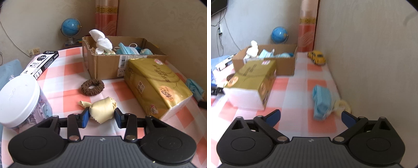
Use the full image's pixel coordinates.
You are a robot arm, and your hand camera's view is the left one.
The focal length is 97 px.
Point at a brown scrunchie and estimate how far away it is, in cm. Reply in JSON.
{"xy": [92, 87], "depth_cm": 20.5}
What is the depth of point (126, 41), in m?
0.304
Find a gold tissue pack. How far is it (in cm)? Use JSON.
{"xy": [155, 82], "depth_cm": 13.8}
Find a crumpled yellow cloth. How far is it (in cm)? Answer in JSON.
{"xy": [102, 110], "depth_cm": 13.2}
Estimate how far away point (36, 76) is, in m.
0.220
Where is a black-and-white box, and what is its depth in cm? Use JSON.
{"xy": [41, 63], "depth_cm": 25.0}
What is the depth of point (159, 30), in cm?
33.7
